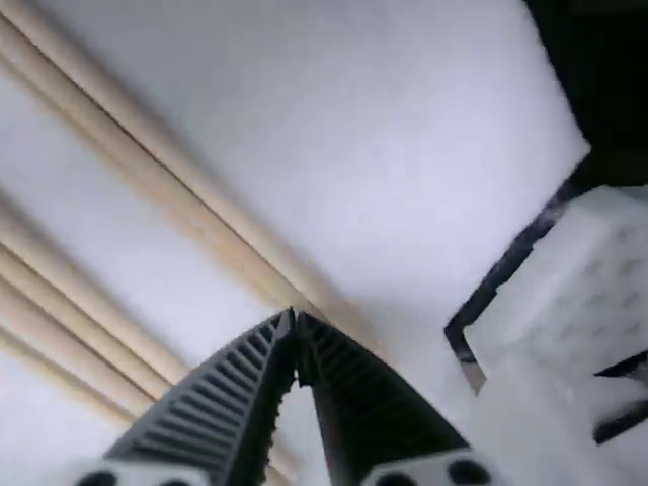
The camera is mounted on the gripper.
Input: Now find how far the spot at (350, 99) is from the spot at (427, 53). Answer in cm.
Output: approx. 1.9cm
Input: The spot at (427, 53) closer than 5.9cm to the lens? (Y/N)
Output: N
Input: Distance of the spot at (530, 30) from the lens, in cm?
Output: approx. 10.2cm
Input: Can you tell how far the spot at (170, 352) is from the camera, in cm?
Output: approx. 13.4cm
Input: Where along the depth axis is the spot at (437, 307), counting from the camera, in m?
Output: approx. 0.134m
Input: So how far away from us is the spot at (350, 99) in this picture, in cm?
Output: approx. 10.6cm
